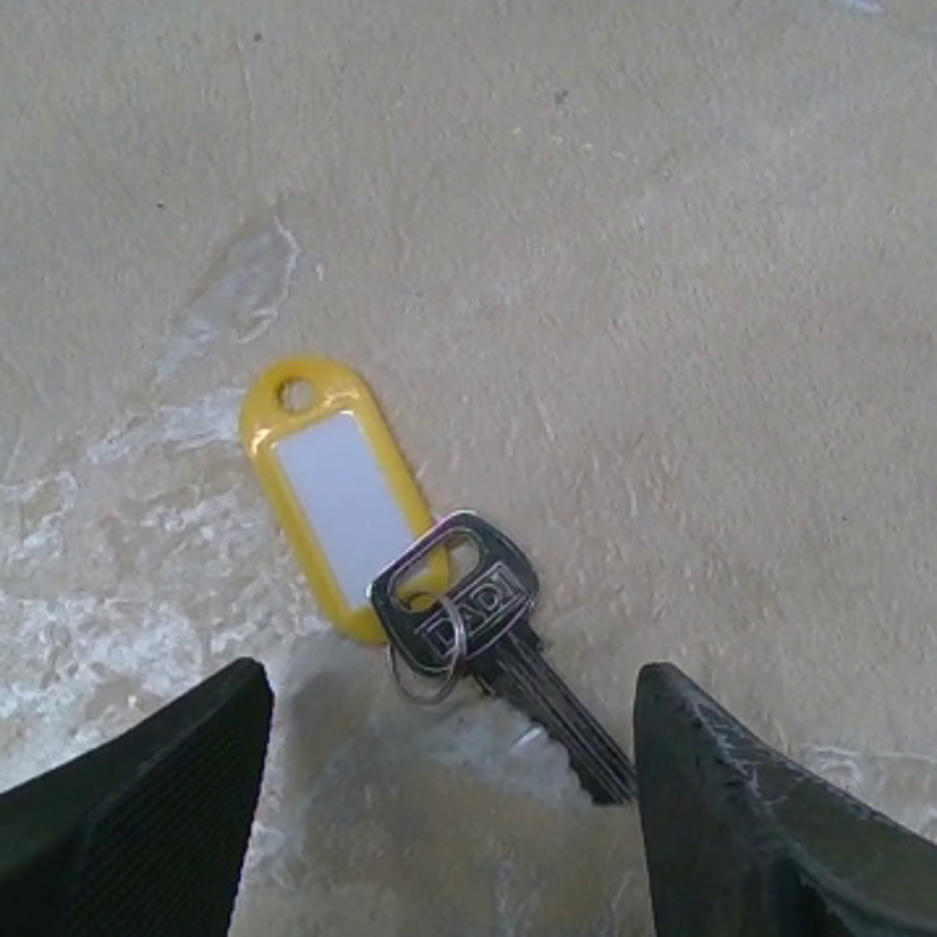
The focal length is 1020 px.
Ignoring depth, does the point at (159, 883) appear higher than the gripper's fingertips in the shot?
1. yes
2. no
2. no
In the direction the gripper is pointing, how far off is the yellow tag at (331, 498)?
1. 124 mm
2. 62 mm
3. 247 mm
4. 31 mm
4. 31 mm
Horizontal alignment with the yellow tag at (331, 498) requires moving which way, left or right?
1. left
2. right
1. left
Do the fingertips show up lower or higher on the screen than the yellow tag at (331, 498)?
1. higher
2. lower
2. lower
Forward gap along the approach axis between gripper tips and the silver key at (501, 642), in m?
0.011 m
